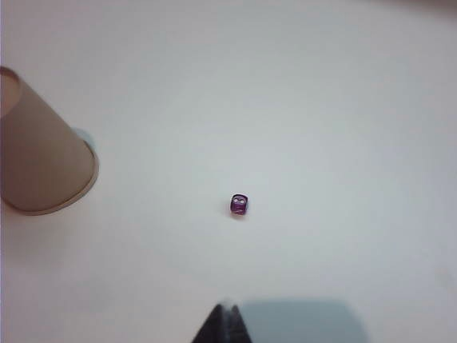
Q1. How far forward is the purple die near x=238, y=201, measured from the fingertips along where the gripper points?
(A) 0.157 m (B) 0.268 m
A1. (A) 0.157 m

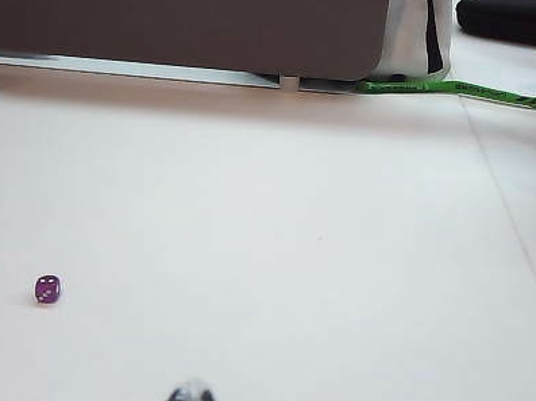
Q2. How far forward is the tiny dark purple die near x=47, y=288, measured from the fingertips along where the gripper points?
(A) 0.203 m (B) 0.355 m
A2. (A) 0.203 m

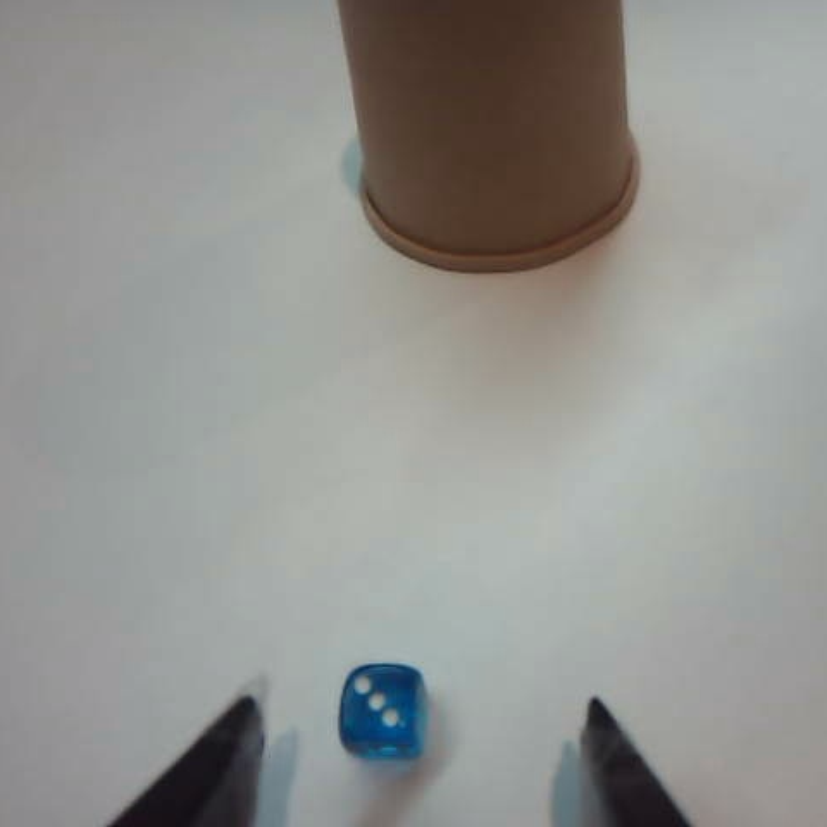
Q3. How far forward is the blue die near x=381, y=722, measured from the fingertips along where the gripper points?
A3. 0.015 m

